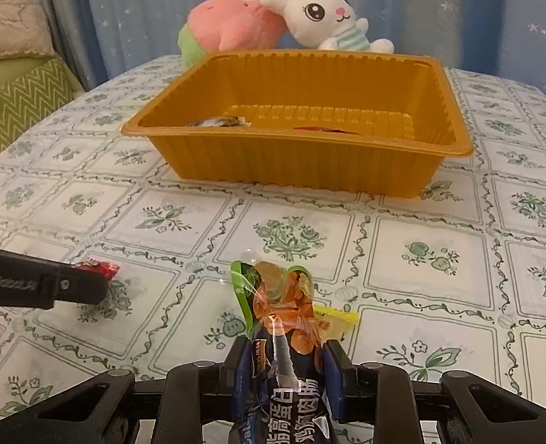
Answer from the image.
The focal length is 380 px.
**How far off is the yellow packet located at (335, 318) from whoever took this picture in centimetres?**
20.9 centimeters

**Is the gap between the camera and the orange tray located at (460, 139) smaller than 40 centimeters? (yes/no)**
yes

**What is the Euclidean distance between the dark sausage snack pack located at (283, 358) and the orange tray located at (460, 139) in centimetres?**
20.7 centimeters

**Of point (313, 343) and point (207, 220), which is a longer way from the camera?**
point (207, 220)

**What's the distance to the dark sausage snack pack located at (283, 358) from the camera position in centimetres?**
12.5 centimeters

